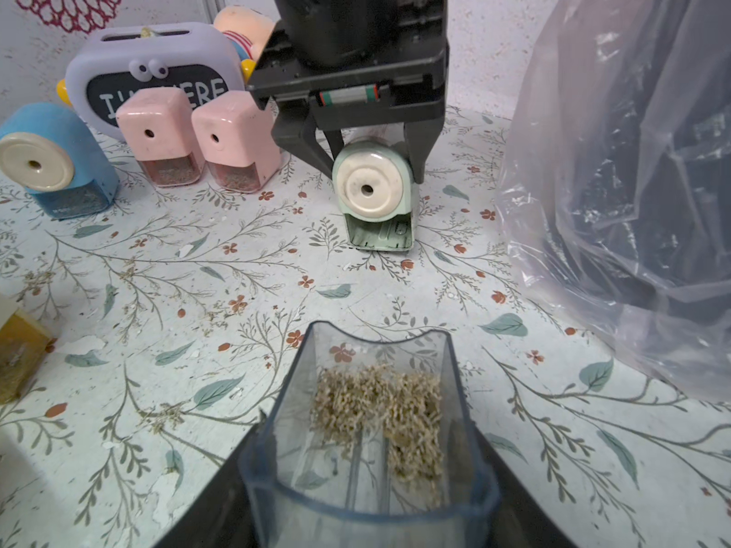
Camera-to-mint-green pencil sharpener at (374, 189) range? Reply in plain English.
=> That's 217mm.
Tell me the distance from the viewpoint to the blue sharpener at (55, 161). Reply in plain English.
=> 269mm, roughly.
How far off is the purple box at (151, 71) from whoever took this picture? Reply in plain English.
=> It's roughly 358mm from the lens.
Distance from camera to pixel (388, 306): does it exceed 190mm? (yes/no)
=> Yes
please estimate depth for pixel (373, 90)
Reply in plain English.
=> 161mm, roughly.
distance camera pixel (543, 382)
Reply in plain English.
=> The depth is 205mm.
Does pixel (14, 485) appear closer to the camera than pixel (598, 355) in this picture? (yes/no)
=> Yes
